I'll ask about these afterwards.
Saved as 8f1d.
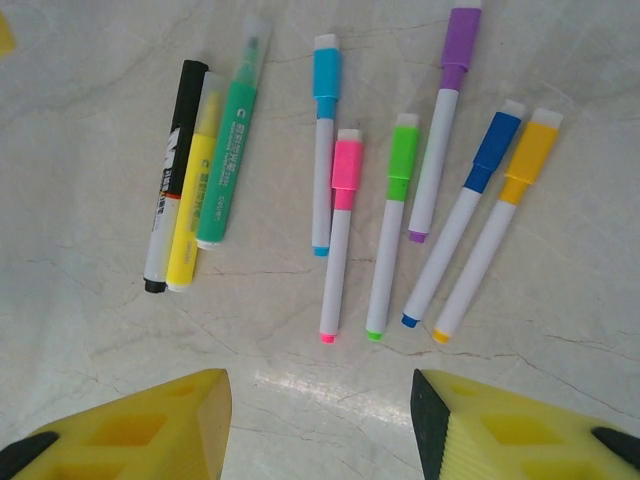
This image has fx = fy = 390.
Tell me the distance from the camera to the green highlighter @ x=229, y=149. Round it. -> That's 22cm.
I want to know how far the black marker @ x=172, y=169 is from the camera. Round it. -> Roughly 24cm.
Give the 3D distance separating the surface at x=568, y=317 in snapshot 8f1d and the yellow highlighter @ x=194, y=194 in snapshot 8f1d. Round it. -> ~20cm
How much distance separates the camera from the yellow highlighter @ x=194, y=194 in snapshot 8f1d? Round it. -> 23cm from the camera.
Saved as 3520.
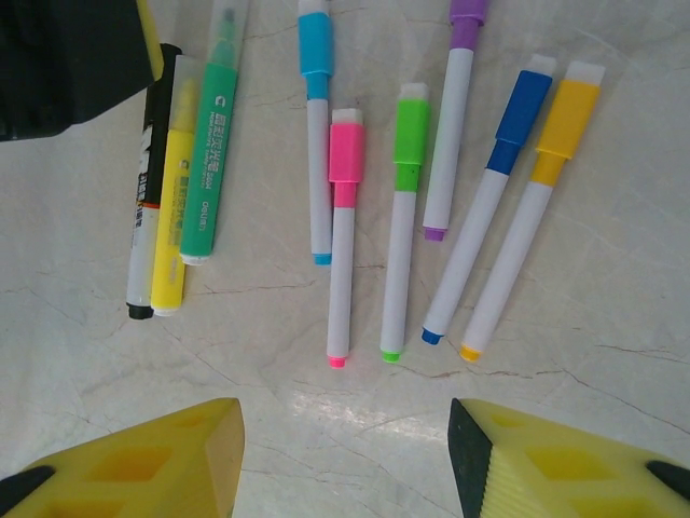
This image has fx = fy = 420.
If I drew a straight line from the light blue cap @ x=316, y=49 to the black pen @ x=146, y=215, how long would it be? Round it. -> My estimate is 12cm.
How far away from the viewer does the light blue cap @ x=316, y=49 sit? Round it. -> Estimated at 18cm.
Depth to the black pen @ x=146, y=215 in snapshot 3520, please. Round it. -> The camera is 22cm from the black pen @ x=146, y=215 in snapshot 3520.
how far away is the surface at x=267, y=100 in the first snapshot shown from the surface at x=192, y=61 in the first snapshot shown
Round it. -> Approximately 5cm.
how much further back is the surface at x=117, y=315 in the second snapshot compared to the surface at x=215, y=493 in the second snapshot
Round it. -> It's 19cm farther away.
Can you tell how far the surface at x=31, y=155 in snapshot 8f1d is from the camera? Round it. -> It's 31cm away.
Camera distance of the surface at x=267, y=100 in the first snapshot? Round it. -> The camera is 22cm from the surface at x=267, y=100 in the first snapshot.
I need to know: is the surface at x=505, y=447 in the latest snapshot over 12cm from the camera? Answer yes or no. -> No.
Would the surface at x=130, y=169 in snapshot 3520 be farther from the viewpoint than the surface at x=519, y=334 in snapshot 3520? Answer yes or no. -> Yes.
